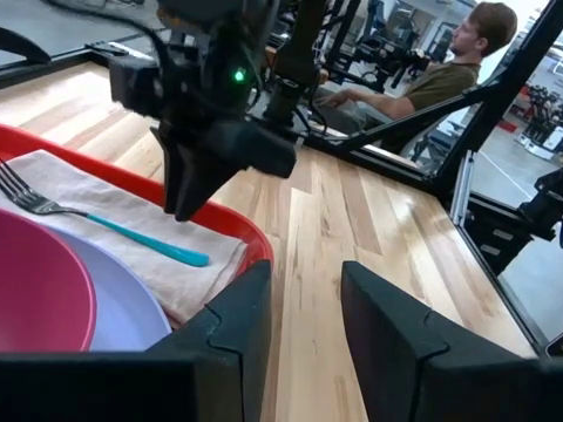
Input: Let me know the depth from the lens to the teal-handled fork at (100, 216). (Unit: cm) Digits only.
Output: 34.9
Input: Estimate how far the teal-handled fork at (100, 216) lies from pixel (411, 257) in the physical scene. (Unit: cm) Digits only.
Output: 40.3
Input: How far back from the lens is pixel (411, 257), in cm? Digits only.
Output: 53.7
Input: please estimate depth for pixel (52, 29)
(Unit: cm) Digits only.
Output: 343.0
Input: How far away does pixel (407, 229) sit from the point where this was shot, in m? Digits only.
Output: 0.616
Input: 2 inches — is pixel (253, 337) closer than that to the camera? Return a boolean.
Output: False
